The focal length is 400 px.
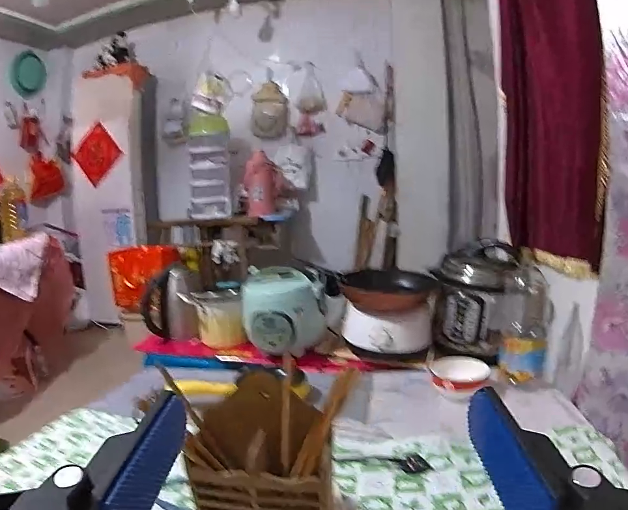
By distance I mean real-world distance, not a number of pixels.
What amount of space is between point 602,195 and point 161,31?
288.4cm

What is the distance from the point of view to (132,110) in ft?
7.296

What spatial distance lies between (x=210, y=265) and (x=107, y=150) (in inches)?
41.88

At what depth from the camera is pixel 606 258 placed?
560 mm

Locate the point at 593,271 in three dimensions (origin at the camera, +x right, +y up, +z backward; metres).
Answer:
(0.500, -0.020, -0.594)

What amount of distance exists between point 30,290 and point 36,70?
197.8 cm

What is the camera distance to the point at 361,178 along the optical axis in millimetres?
2447

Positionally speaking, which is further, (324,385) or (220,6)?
(220,6)

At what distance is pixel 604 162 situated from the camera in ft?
1.809

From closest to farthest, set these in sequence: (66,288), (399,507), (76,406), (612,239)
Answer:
1. (399,507)
2. (612,239)
3. (76,406)
4. (66,288)

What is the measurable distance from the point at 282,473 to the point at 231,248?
1.827 m

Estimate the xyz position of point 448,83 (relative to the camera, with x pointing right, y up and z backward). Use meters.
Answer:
(0.777, 1.026, -2.117)

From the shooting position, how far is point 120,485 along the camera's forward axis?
0.234 feet

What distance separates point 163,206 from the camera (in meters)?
2.636

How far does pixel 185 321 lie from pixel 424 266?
1.589m

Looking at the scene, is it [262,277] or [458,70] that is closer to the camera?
[262,277]

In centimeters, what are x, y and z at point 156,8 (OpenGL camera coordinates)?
(-106.0, 167.3, -218.0)

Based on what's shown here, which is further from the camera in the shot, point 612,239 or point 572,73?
point 572,73

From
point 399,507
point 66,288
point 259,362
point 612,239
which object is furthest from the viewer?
point 66,288

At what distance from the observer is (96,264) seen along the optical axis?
2463mm

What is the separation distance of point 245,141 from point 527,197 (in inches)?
75.14

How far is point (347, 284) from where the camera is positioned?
40.18 inches

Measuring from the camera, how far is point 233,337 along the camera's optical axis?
105.8 cm
